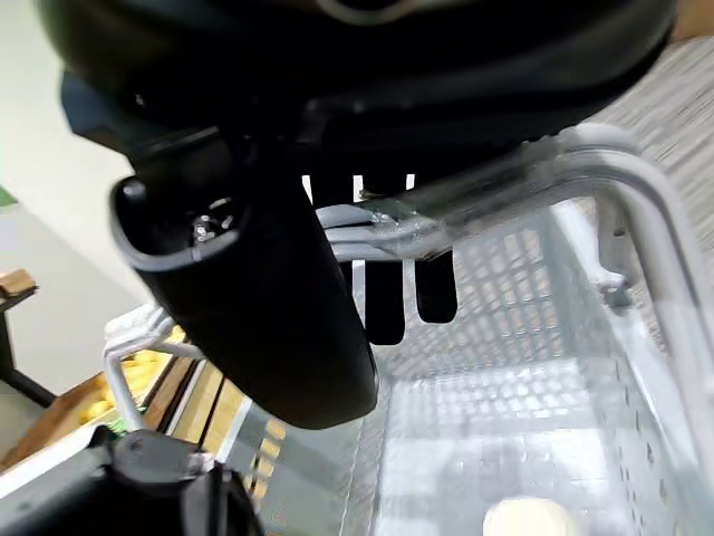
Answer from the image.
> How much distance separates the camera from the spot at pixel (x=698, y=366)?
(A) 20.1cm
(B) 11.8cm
B
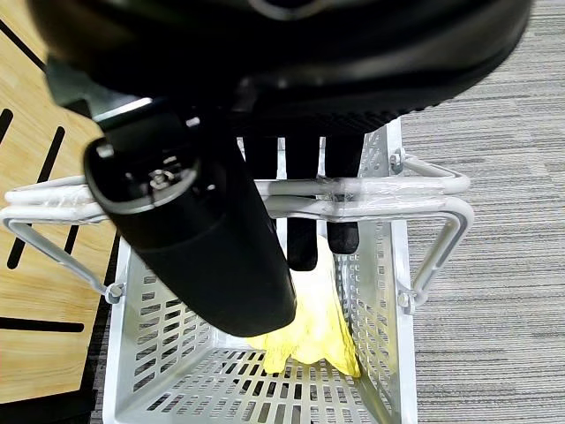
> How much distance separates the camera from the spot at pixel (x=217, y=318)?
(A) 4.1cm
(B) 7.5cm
B
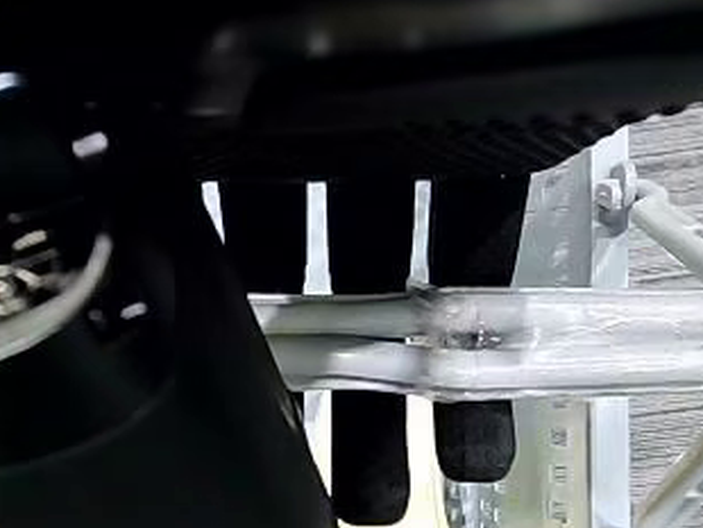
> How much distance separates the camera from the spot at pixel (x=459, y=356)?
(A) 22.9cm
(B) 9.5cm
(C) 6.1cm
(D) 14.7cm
B
